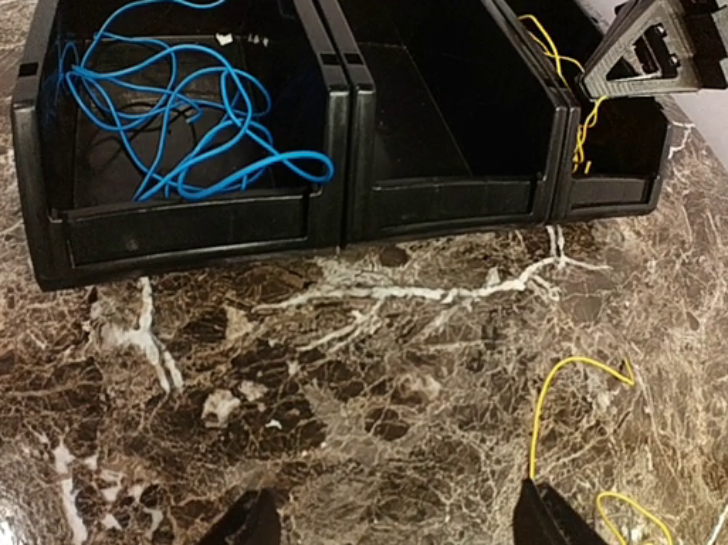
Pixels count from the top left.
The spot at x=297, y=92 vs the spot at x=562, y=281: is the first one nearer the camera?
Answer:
yes
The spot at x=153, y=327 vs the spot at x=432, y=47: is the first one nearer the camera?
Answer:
yes
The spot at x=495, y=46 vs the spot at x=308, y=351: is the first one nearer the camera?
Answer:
no
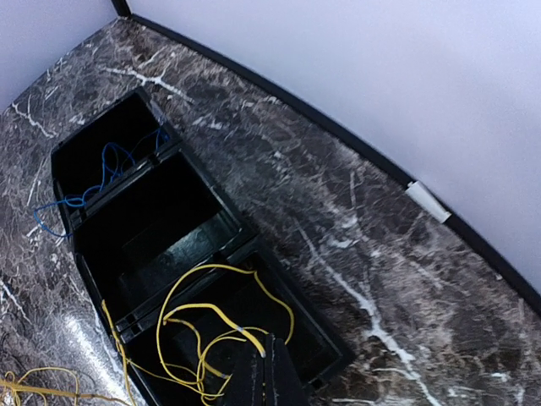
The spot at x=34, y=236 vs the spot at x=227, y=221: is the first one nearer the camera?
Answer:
no
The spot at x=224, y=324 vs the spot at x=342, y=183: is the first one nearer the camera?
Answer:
yes
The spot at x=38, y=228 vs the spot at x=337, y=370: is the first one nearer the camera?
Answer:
no
